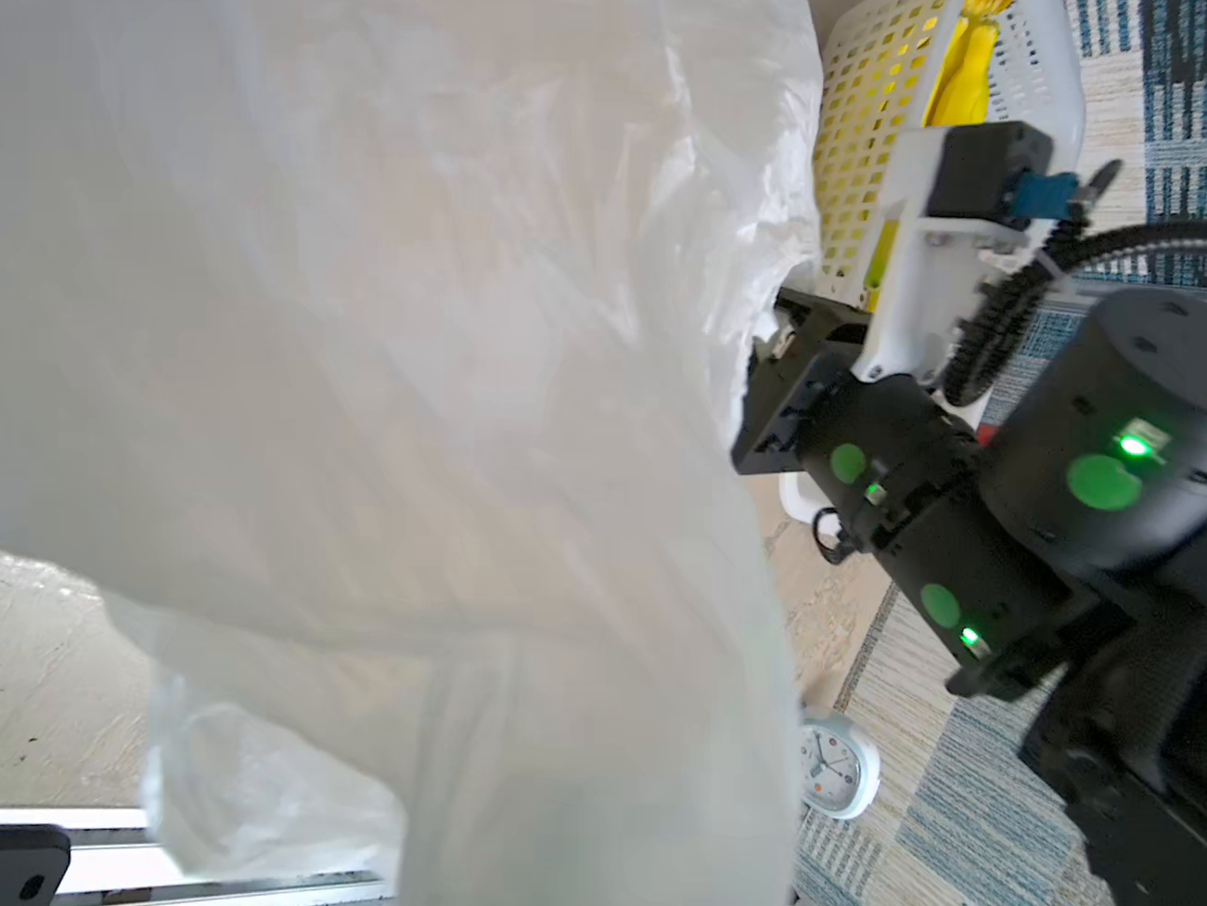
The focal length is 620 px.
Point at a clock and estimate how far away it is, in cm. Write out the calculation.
Location: (841, 765)
Edges: (836, 819), (841, 714)
Size in the image = sqrt((841 - 836)**2 + (819 - 714)**2) = 105 px
True size ~ 11.3 cm
Depth = focal length * true size / size in the image = 620 * 11.3 / 105 = 66.7 cm
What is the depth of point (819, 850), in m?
0.84
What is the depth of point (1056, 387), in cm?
18.0
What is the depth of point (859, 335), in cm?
26.0
